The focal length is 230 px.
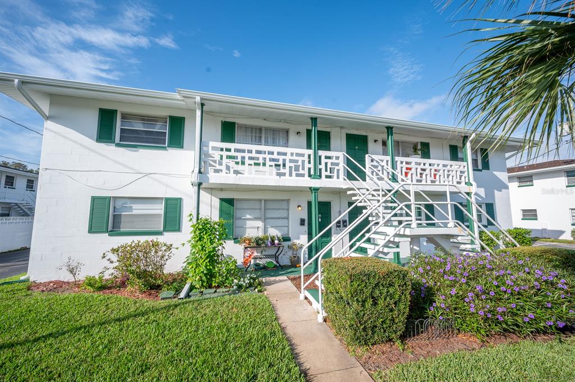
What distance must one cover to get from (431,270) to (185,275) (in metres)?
6.31

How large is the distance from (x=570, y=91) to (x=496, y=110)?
688 mm

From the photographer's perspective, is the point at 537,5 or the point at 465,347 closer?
the point at 537,5

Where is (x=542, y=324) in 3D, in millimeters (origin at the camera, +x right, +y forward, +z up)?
(3833, 3529, -2012)

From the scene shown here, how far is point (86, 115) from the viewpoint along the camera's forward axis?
7629 mm

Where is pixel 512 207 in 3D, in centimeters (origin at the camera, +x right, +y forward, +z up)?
(2042, 2123, -153)

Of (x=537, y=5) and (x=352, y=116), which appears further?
(x=352, y=116)

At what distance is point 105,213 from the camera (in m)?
7.46

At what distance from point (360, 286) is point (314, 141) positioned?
19.0 ft

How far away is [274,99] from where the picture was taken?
26.9 feet

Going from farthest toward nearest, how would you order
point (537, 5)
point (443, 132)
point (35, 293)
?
point (443, 132), point (35, 293), point (537, 5)

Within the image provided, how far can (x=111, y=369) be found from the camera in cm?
290

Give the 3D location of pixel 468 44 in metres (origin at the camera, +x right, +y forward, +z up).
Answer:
(2.16, 2.81, 1.76)

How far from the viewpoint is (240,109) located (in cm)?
811

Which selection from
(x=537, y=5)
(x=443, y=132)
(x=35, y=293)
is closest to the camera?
(x=537, y=5)

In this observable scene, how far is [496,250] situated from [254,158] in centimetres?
738

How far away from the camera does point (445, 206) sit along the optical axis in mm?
10906

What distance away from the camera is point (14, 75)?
6.50 m

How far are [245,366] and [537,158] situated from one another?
14.7 ft

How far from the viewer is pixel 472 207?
357 inches

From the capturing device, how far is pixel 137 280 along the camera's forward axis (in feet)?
20.1

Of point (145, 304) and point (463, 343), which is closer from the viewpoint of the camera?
point (463, 343)

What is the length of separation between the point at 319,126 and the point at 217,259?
653cm
